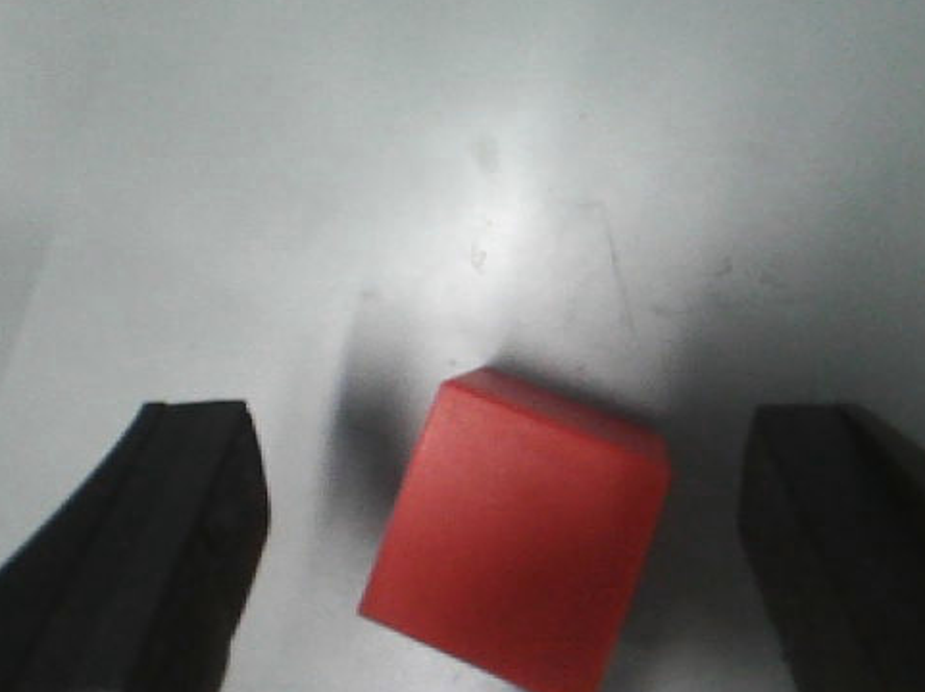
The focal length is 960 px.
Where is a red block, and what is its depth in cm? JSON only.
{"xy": [510, 558], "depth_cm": 12.4}
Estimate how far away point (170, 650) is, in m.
0.08
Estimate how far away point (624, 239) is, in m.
0.16
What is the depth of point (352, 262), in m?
0.17
